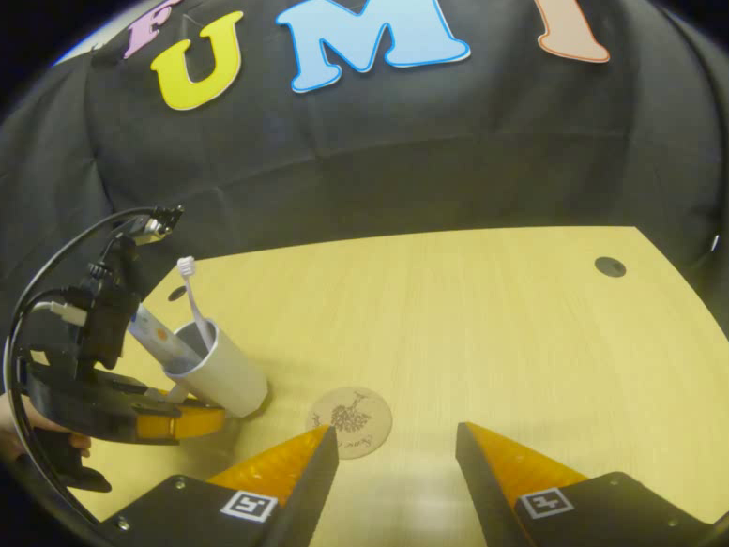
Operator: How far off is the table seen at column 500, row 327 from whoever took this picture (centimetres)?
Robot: 31.8
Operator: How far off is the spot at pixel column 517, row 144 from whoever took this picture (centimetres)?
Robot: 44.0
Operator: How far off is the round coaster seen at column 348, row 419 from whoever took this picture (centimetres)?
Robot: 25.8
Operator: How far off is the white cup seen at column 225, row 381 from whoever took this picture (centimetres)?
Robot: 24.2
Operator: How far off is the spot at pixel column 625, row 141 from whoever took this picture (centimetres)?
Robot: 34.8
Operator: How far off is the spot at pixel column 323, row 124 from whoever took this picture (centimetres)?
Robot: 53.2
